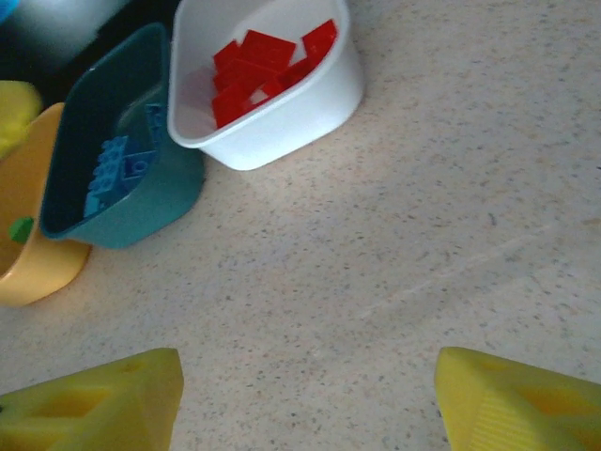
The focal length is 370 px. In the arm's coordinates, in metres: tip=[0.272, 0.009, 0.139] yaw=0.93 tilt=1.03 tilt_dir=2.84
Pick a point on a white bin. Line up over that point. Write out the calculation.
White bin: pixel (315, 105)
Going straight down, the gripper lands at: (426, 393)
Offset right in the picture: about -0.035 m
Offset up in the picture: about 0.181 m
Picture right, in the arm's axes = (cos(yaw), sin(yaw)) = (cos(0.93), sin(0.93)) = (0.598, 0.802)
Picture up, in the arm's axes = (-sin(yaw), cos(yaw)) = (-0.802, 0.598)
Move = offset right * picture right + offset up * picture up = -0.035 * (0.598, 0.802) + 0.181 * (-0.802, 0.598) = (-0.166, 0.080) m
Target = tip + move = (0.272, 0.009) + (-0.166, 0.080) = (0.106, 0.089) m
Distance to move = sqrt((-0.166)^2 + 0.080^2) = 0.184 m
Lined up before the move (within 0.02 m)? 0.184 >= 0.02, so no
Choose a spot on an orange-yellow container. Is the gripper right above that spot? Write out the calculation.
Orange-yellow container: pixel (38, 267)
Going straight down, the gripper lands at: (426, 393)
Offset right in the picture: about -0.340 m
Offset up in the picture: about 0.121 m
Picture right, in the arm's axes = (cos(yaw), sin(yaw)) = (cos(0.93), sin(0.93)) = (0.598, 0.802)
Picture up, in the arm's axes = (-sin(yaw), cos(yaw)) = (-0.802, 0.598)
Move = offset right * picture right + offset up * picture up = -0.340 * (0.598, 0.802) + 0.121 * (-0.802, 0.598) = (-0.300, -0.200) m
Target = tip + move = (0.272, 0.009) + (-0.300, -0.200) = (-0.028, -0.191) m
Distance to move = sqrt((-0.300)^2 + (-0.200)^2) = 0.361 m
Lined up (within 0.02 m)? 0.361 >= 0.02, so no
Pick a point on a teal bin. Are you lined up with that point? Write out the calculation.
Teal bin: pixel (122, 180)
Going straight down, the gripper lands at: (426, 393)
Offset right in the picture: about -0.233 m
Offset up in the picture: about 0.185 m
Picture right, in the arm's axes = (cos(yaw), sin(yaw)) = (cos(0.93), sin(0.93)) = (0.598, 0.802)
Picture up, in the arm's axes = (-sin(yaw), cos(yaw)) = (-0.802, 0.598)
Move = offset right * picture right + offset up * picture up = -0.233 * (0.598, 0.802) + 0.185 * (-0.802, 0.598) = (-0.288, -0.076) m
Target = tip + move = (0.272, 0.009) + (-0.288, -0.076) = (-0.016, -0.067) m
Distance to move = sqrt((-0.288)^2 + (-0.076)^2) = 0.298 m
Lined up (within 0.02 m)? 0.298 >= 0.02, so no
